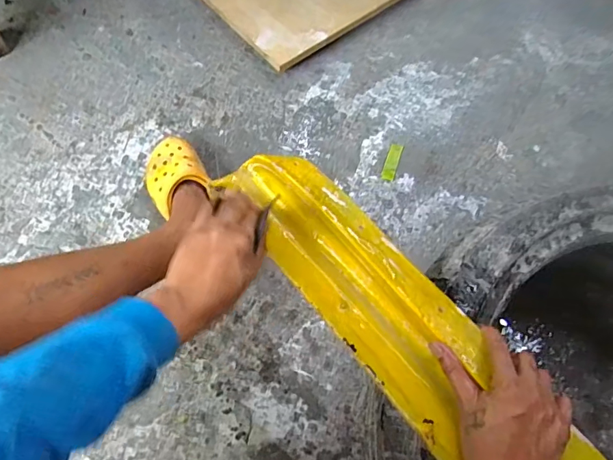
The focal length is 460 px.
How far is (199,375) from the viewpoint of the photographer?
2.339ft

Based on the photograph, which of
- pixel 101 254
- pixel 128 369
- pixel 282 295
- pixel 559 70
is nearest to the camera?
pixel 128 369

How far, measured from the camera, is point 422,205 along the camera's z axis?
2.804 feet

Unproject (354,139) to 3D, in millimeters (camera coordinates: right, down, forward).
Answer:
(97, -181, 917)

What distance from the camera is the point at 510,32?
3.528 ft

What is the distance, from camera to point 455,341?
463mm

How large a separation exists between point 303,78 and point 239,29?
0.188 metres

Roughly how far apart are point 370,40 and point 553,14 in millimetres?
453

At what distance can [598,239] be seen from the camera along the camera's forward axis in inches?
23.08

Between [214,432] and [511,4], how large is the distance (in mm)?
1132

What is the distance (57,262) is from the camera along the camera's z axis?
53.9cm

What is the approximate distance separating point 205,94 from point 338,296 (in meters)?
0.637

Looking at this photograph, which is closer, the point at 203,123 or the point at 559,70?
the point at 203,123

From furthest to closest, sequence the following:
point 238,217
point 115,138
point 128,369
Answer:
point 115,138, point 238,217, point 128,369

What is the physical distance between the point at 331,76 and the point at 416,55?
8.31 inches

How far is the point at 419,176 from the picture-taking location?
88.3cm

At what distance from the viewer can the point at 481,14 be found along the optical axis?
3.580 ft

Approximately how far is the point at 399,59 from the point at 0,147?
2.764 feet

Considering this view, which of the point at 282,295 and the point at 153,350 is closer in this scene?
the point at 153,350

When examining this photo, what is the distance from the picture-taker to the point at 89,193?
33.53 inches

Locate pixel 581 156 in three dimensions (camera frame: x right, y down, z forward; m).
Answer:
(0.547, -0.147, 0.910)

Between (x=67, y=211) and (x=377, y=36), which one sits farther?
(x=377, y=36)

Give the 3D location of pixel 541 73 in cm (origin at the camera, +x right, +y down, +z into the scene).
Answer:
(53.1, -35.3, 103.1)
